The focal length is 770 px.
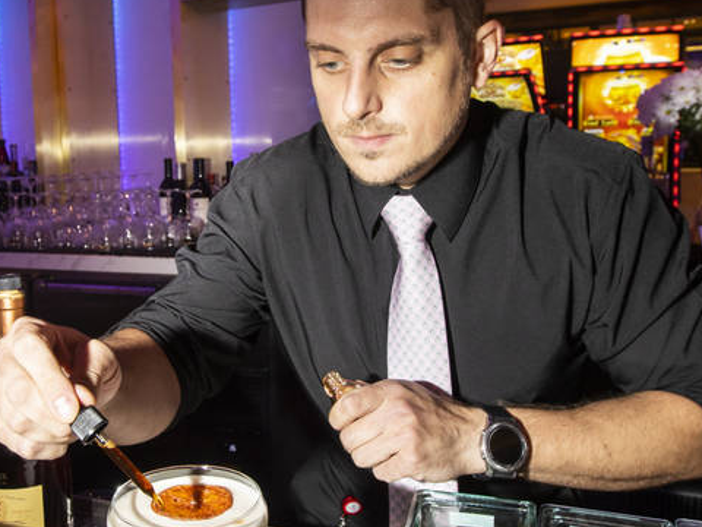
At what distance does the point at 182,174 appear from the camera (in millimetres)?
3468

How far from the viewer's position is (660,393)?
54.3 inches

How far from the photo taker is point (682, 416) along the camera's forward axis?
4.40 feet

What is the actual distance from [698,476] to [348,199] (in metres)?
0.79

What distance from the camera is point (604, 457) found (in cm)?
127

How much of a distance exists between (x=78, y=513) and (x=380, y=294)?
0.72m

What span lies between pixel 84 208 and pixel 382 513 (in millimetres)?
2162

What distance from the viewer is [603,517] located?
0.87 m

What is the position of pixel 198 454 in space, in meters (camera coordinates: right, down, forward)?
(-0.59, 0.71, 2.88)

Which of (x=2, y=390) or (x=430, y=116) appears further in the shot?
(x=430, y=116)

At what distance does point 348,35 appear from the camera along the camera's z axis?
1.35 m

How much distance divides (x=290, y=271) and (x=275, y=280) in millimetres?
47

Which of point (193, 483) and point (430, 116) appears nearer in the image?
point (193, 483)

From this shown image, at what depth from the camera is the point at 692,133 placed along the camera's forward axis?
2956 millimetres

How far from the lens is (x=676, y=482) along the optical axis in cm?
145

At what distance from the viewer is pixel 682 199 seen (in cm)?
350

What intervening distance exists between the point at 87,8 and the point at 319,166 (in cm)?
259

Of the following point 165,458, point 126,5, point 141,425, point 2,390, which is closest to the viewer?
point 2,390

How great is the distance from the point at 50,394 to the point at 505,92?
7300 mm

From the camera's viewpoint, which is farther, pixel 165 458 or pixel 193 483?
pixel 165 458

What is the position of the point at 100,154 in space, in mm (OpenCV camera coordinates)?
(-1314, -565, 3807)

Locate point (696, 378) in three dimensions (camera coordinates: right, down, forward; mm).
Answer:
(572, 191, 1413)

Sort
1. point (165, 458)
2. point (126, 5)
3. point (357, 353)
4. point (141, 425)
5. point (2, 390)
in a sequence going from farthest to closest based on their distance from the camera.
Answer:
point (126, 5), point (165, 458), point (357, 353), point (141, 425), point (2, 390)
